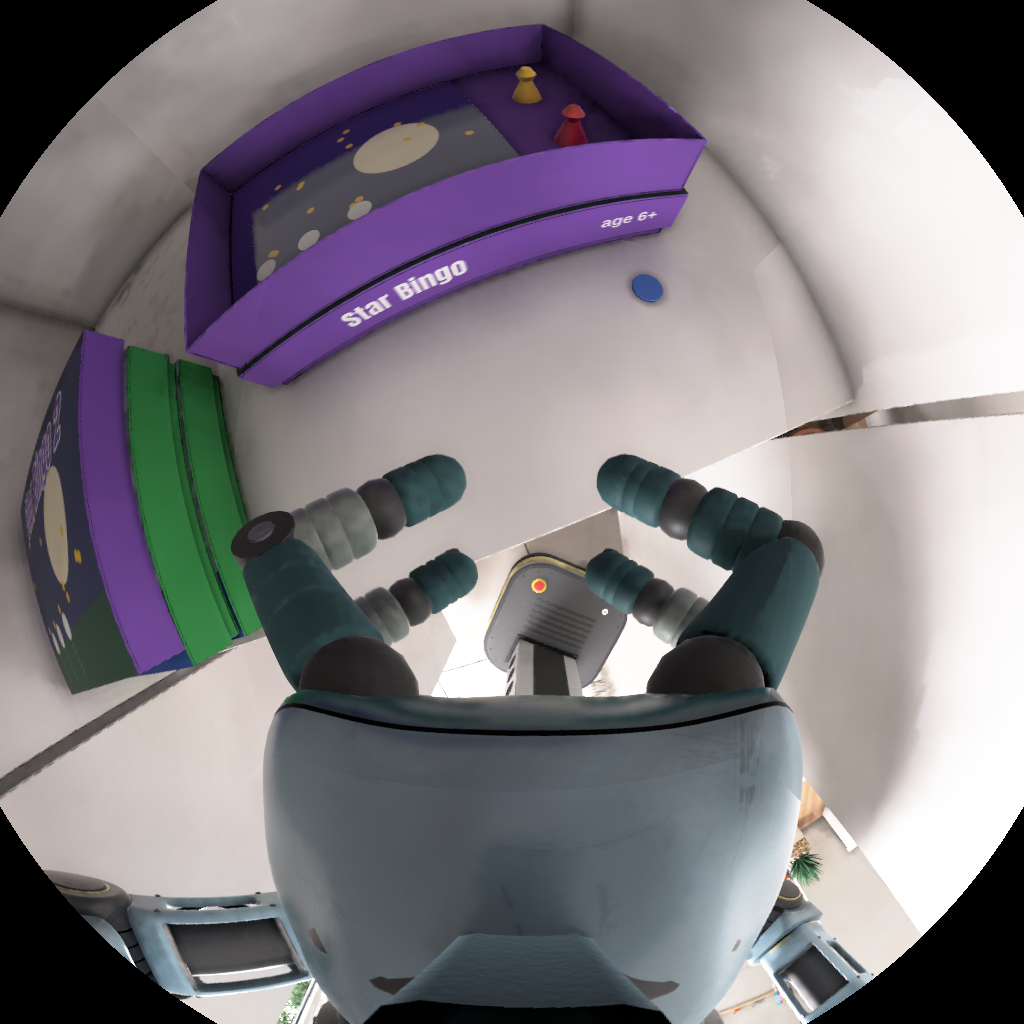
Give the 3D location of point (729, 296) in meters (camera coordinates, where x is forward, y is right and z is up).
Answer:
(0.188, 0.155, 0.153)

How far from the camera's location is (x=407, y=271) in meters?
0.154

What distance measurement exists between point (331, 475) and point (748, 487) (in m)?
0.471

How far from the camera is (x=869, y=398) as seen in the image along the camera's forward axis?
6.69 inches

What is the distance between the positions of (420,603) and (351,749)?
7.7 centimetres

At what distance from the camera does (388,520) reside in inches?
3.28

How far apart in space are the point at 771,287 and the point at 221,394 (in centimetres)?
44.9

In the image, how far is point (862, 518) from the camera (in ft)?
0.665

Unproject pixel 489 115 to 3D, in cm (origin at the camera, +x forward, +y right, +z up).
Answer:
(13.4, -1.5, 27.3)

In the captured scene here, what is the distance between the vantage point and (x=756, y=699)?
31mm

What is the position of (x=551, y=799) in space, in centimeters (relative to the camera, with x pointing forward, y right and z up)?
(2.4, 0.4, -2.6)

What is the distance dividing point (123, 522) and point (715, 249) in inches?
16.68

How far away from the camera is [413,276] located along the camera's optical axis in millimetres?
161

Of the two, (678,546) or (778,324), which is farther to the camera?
(678,546)

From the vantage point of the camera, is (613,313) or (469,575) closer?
(469,575)

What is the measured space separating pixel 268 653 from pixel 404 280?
60.3 centimetres

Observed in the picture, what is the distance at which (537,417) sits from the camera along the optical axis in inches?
8.07

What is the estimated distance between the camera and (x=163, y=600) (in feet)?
0.414

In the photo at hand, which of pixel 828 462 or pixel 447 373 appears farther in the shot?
pixel 828 462

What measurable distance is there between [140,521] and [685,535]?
25.9 cm

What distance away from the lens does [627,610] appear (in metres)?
0.107

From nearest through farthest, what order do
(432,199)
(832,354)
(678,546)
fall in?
(432,199), (832,354), (678,546)

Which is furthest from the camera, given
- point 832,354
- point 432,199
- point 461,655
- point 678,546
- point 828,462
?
point 461,655
